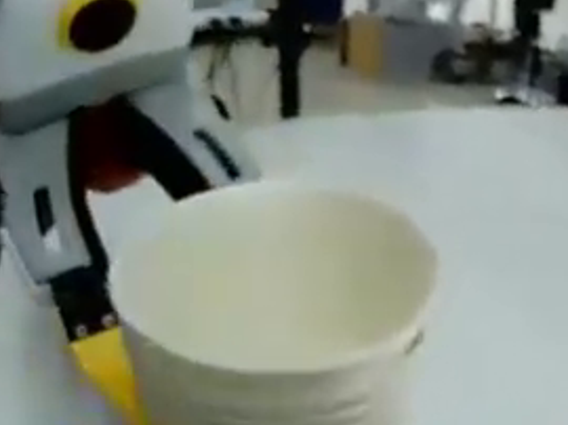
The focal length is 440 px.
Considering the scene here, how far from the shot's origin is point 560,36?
4579 millimetres

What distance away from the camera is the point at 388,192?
401 mm

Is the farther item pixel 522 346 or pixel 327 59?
pixel 327 59

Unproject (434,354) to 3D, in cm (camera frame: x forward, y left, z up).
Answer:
(21.7, -8.0, -7.3)

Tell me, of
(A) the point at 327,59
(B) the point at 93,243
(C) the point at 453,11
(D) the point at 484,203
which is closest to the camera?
(B) the point at 93,243

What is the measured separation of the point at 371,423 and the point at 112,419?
150 millimetres

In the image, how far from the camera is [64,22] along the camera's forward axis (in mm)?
115

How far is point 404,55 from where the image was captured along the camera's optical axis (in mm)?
5040

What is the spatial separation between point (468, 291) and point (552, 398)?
0.316 ft

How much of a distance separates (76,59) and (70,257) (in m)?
0.065

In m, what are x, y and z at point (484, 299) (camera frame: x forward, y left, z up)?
(0.259, -0.128, -0.053)

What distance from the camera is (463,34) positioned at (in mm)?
5072

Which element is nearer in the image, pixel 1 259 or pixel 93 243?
pixel 93 243

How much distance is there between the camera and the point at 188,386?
69mm

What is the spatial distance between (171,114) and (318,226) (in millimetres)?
97

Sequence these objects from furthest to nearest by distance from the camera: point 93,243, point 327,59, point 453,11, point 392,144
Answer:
point 327,59 > point 453,11 > point 392,144 > point 93,243

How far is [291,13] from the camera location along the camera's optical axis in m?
0.683

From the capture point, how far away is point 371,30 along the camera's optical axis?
499.2cm

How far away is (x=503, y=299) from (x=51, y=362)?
0.894ft

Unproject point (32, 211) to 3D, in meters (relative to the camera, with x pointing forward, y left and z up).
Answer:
(0.137, 0.086, 0.002)

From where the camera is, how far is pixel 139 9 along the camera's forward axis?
5.09 inches

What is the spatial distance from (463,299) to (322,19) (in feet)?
19.924

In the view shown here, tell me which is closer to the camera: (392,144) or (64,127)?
(64,127)
